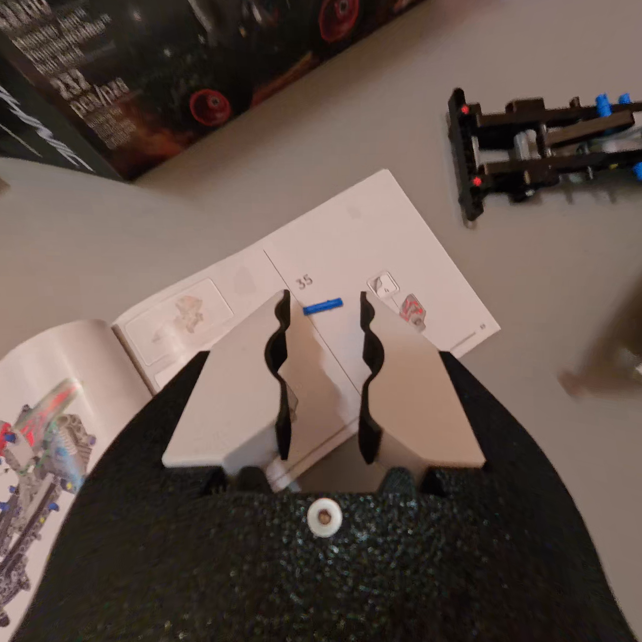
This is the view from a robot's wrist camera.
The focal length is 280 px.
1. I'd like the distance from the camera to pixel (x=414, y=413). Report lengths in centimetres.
Roughly 7.3 centimetres
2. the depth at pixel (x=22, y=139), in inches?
Roughly 6.0 inches
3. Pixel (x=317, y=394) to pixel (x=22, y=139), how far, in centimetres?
Roughly 20.8 centimetres
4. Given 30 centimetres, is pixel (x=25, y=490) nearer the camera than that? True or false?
True
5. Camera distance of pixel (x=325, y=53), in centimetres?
Roughly 18.9 centimetres
